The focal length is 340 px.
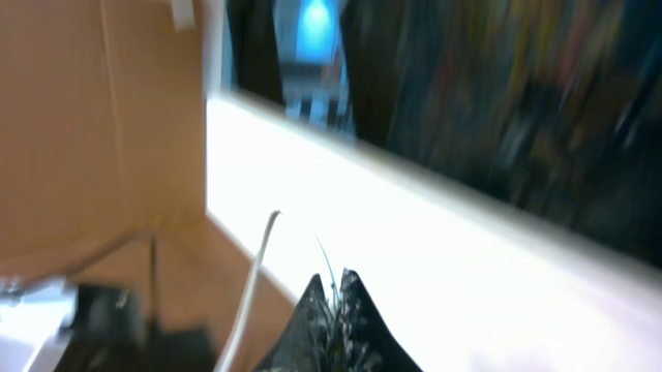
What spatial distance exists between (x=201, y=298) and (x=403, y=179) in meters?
0.520

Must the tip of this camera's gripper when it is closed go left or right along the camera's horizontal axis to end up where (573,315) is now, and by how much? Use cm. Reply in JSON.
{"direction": "right", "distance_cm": 27.1}

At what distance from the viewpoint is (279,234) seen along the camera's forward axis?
30.15 inches

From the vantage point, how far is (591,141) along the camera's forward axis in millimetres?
1081

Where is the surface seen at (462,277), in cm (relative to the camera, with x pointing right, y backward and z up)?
(18.3, -45.4, -12.6)

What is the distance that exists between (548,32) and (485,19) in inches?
8.49

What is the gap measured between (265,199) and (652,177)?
3.673ft

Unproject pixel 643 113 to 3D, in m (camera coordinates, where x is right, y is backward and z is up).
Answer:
(0.936, -0.986, 0.212)

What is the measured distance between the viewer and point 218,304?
72.3 cm

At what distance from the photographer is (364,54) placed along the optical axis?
1300 mm

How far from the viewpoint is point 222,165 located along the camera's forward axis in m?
0.905

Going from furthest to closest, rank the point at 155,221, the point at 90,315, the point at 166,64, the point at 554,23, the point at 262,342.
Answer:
the point at 554,23
the point at 155,221
the point at 166,64
the point at 262,342
the point at 90,315

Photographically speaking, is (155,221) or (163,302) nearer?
(163,302)

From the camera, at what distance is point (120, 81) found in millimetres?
755

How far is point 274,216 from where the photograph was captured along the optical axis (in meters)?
0.762

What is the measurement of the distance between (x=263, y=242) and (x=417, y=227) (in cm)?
44.0

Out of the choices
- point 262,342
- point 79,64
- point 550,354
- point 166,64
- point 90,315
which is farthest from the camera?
point 166,64

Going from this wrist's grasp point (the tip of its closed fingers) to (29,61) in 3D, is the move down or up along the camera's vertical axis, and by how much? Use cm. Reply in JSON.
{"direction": "up", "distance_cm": 27.5}

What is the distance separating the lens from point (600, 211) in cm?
107.7

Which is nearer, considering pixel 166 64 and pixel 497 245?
pixel 497 245

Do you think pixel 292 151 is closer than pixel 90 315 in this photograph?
No

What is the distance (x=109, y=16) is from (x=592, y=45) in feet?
4.475

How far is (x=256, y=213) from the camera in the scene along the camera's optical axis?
0.824m

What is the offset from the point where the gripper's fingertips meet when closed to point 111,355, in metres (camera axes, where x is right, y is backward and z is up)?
(-0.168, -0.162, -0.098)

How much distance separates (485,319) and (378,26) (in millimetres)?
1127

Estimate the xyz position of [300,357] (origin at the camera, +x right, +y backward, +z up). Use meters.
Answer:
(-0.005, -0.057, -0.029)

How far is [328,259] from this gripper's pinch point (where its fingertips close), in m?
0.570
